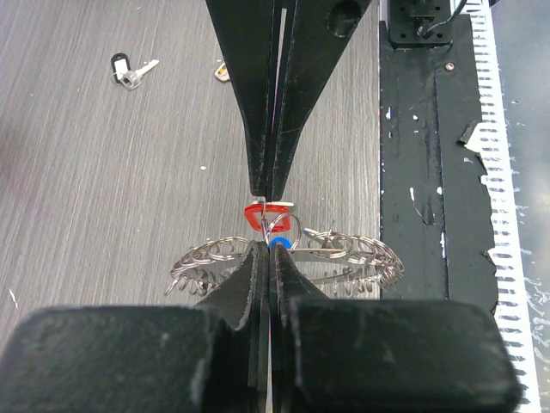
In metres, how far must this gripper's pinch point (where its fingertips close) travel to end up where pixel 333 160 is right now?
0.23

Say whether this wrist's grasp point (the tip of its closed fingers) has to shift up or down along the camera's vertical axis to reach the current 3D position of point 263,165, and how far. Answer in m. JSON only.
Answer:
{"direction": "up", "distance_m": 0.035}

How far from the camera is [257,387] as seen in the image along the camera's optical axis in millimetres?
69

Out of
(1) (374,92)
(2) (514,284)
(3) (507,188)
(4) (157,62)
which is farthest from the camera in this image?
(4) (157,62)

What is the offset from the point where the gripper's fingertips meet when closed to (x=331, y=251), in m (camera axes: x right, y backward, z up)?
(0.031, -0.022, -0.004)

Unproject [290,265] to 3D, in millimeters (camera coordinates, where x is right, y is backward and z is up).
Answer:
(5, -112, -19)

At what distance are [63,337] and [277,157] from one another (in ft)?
0.33

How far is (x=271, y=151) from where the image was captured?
0.12 metres

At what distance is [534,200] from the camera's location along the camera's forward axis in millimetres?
324

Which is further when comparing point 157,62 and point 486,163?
point 157,62

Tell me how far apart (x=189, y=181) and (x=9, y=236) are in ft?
0.69

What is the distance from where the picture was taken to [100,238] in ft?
1.17

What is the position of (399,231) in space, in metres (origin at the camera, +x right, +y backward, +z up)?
(0.121, -0.329, -0.023)

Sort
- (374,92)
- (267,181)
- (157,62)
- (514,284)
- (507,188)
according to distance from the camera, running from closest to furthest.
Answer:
(267,181) → (514,284) → (507,188) → (374,92) → (157,62)

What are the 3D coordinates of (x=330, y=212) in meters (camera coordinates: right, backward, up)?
(0.055, -0.342, -0.005)

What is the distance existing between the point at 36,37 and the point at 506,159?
1.967ft

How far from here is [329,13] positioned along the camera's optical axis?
3.34 inches

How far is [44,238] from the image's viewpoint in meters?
0.36

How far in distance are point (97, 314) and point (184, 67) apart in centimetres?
43.4

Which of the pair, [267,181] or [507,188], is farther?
[507,188]

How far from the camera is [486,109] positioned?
35.8 cm

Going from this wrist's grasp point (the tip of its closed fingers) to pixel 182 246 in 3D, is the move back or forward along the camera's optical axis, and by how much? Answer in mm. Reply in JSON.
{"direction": "forward", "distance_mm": 196}

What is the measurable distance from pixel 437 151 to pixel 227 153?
0.22m

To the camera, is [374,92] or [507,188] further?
[374,92]

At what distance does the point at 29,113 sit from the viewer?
417 mm

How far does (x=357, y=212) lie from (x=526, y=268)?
161 mm

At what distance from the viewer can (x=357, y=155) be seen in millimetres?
358
